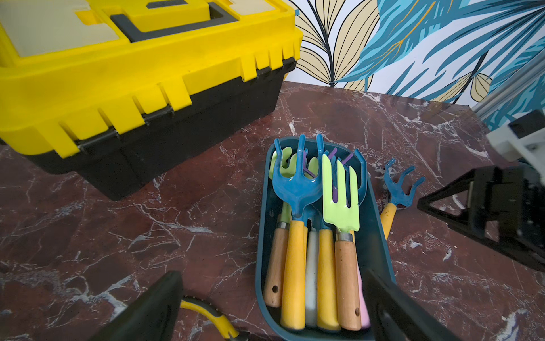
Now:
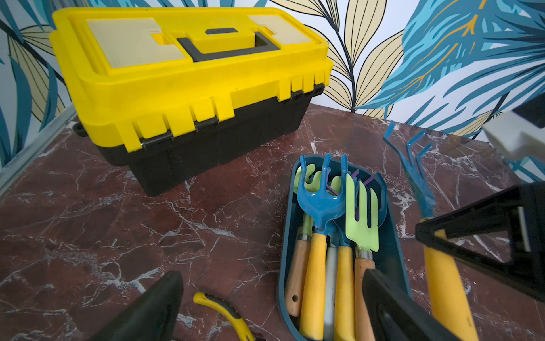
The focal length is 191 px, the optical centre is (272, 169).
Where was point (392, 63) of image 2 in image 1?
[369, 29]
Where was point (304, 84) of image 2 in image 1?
[271, 60]
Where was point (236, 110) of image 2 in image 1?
[193, 96]
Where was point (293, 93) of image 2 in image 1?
[259, 71]
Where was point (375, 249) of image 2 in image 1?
[356, 228]
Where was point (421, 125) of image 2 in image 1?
[402, 94]
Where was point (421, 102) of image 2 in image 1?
[401, 70]
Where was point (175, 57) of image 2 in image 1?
[106, 38]
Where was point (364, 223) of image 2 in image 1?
[343, 203]
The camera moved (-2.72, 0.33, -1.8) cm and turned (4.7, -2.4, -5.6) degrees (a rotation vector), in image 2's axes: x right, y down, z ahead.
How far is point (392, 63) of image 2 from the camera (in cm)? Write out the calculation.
In image 1: (369, 29)
Lens distortion: small, but non-square pixels can throw off triangulation
Depth ≈ 46.3 cm
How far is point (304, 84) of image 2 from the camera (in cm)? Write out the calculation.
In image 1: (271, 60)
Lens distortion: small, but non-square pixels can throw off triangulation
Depth ≈ 30.3 cm
